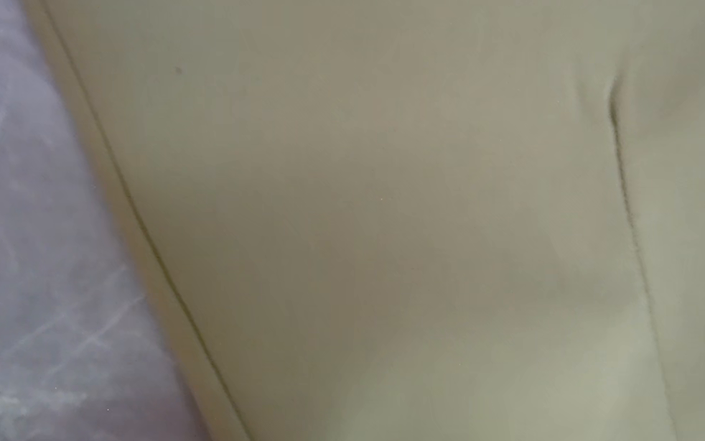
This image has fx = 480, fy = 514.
Along the camera's viewing axis, the cloth at <477, 241> is 9.7 cm out.
The surface at <285, 406> appears at a camera distance of 8.7 cm.
The distance from the camera to the surface at <418, 383> comes out to 9.3 cm.
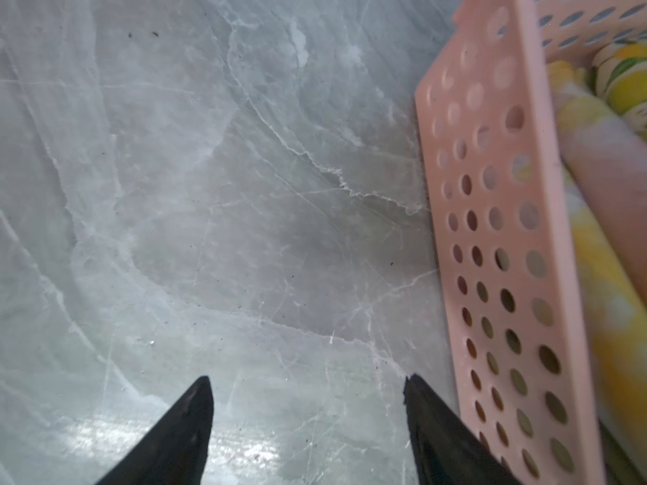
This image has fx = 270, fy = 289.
Along the camera's viewing axis, the basket wall at <489, 234> is 11.0 cm out.
The surface at <398, 270> appears at a camera distance of 16.0 cm.
The distance from the camera to the surface at <385, 396> comes out to 16.0 cm.
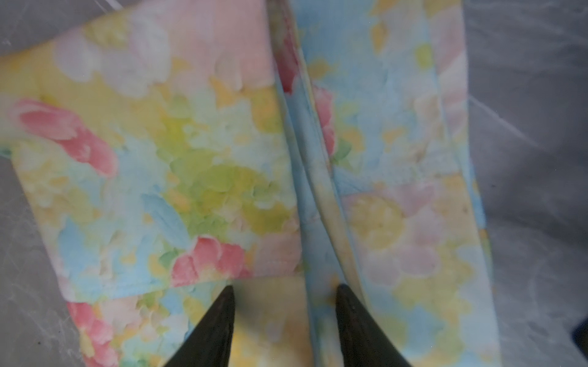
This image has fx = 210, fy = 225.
Along the camera's viewing axis, the surface at <392, 335> is 9.6 cm out.
The cloth at <223, 178> appears at a camera distance of 8.5 cm.
The distance from the camera to the surface at <422, 96> comes out to 8.0 cm.
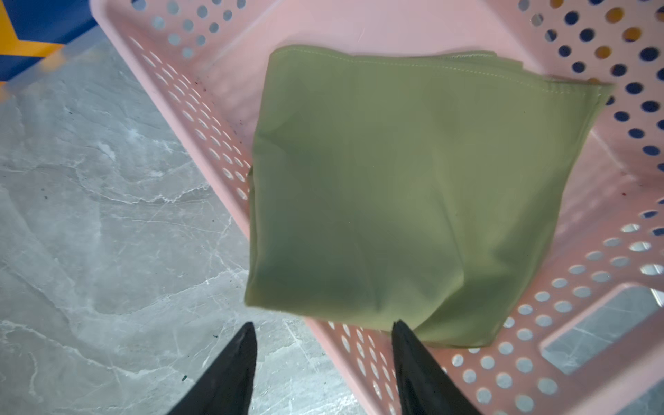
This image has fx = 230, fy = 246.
Along the camera's viewing axis, the surface at <100, 213> is 23.0 cm out.
The olive green skirt at <413, 180> appears at a camera distance of 17.9 cm.
The distance from the camera to the surface at <409, 349> comes out to 7.7 cm.
